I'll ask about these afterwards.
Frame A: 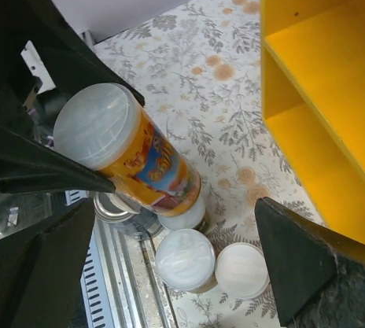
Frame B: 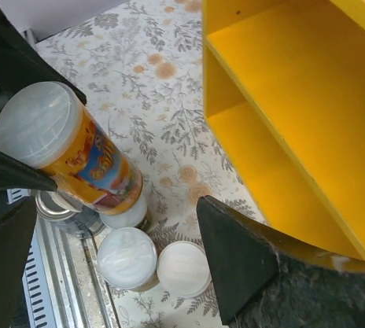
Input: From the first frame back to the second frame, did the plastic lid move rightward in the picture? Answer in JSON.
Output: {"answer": "no"}
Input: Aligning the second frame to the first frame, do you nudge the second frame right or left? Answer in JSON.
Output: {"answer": "right"}
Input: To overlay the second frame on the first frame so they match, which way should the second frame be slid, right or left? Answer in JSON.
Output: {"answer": "right"}
